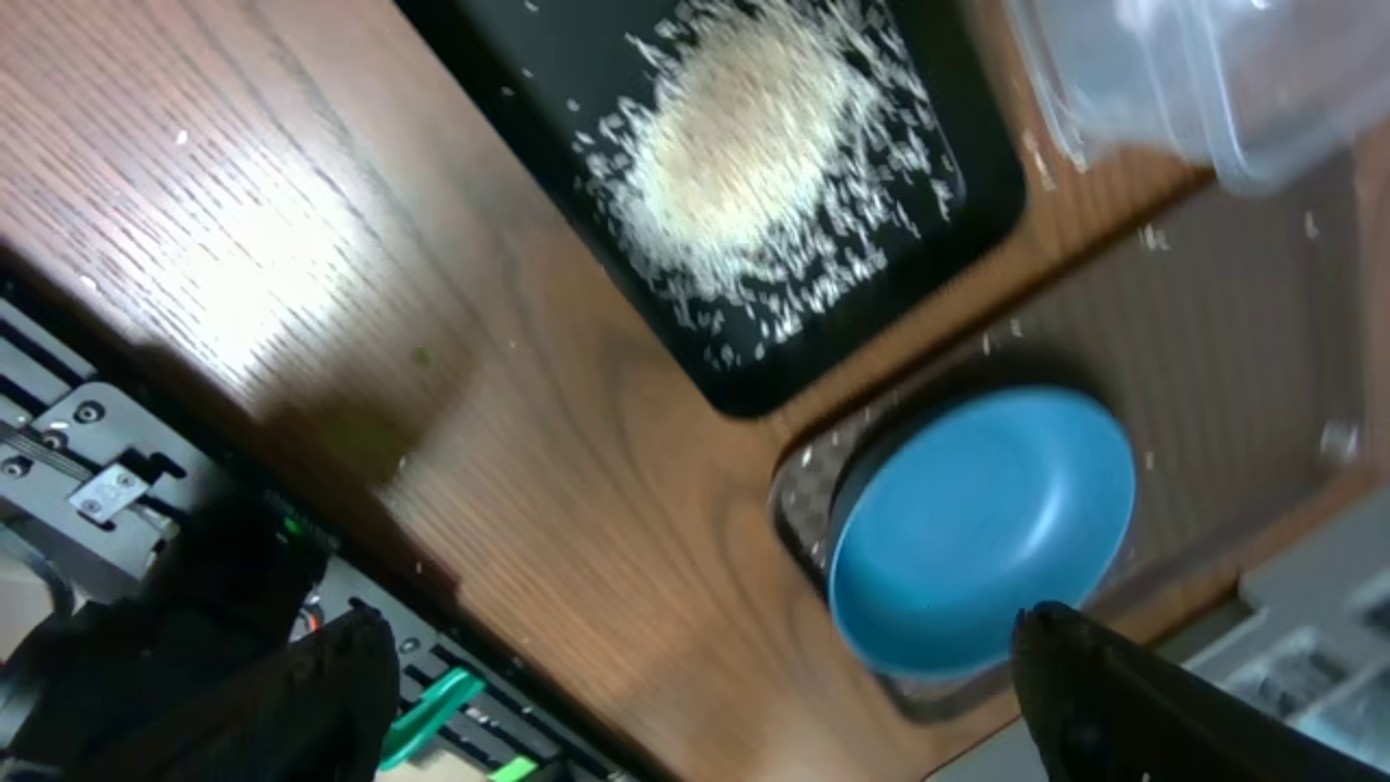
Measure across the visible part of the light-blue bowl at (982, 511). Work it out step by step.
True size: about 20.1 cm
Edge pixels: (831, 596), (1135, 467)
Apparent size = sqrt((1135 - 831)^2 + (596 - 467)^2) = 330 px
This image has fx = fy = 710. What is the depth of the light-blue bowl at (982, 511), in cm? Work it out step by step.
Depth = focal length * true size / apparent size = 710 * 20.1 / 330 = 43.2 cm
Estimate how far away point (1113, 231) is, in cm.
40.9
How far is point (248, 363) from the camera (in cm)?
32.1
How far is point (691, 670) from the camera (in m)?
0.47
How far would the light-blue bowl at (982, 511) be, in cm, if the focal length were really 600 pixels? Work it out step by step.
Depth = focal length * true size / apparent size = 600 * 20.1 / 330 = 36.5 cm
